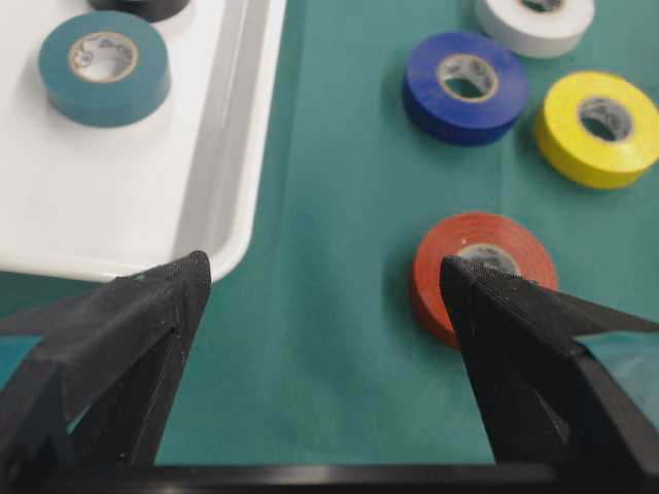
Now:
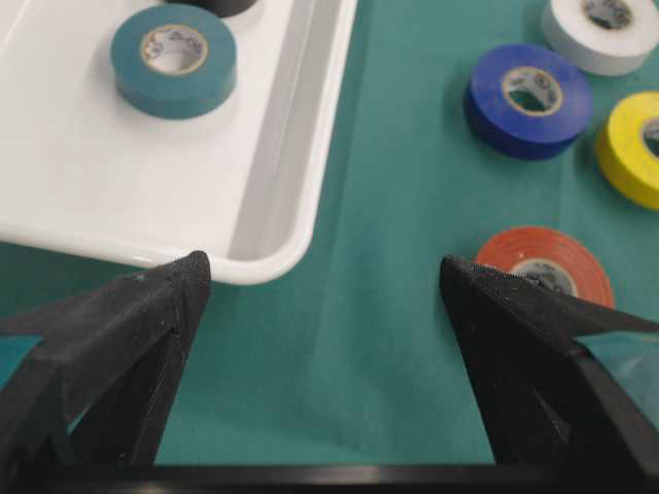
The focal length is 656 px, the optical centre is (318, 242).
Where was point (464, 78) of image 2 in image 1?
[401, 69]
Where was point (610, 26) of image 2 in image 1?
[542, 9]
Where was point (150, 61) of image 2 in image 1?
[81, 70]
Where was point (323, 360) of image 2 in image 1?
[273, 360]
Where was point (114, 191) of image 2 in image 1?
[51, 205]
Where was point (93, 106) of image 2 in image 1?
[25, 119]
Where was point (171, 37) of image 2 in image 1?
[101, 45]
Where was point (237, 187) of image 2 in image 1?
[177, 192]
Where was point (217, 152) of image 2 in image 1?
[155, 158]
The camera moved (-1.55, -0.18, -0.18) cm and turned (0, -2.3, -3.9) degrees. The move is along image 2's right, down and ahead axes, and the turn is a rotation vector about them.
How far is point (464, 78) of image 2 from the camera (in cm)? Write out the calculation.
Same point in image 1: (401, 69)
Lens distortion: small
Corrected for the turn = (401, 69) rotated by (0, 2.3, 3.9) degrees = (440, 75)
Parallax in x = 440 - 464 = -24 px
Pixels from centre = 440 - 318 = 122 px
Depth = (focal length * move right - pixels from centre * move ahead) / parallax = (656 * (-1.55) - 122 * (-0.18)) / (-24) = (-1016.8 - (-21.96)) / (-24) = -994.84 / (-24) = 41.5 cm
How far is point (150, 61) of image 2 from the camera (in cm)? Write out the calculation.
Same point in image 1: (81, 70)
Lens distortion: small
Corrected for the turn = (81, 70) rotated by (0, 2.3, 3.9) degrees = (122, 58)
Parallax in x = 122 - 150 = -28 px
Pixels from centre = 122 - 318 = -196 px
Depth = (focal length * move right - pixels from centre * move ahead) / parallax = (656 * (-1.55) - (-196) * (-0.18)) / (-28) = (-1016.8 - 35.28) / (-28) = -1052.08 / (-28) = 37.6 cm
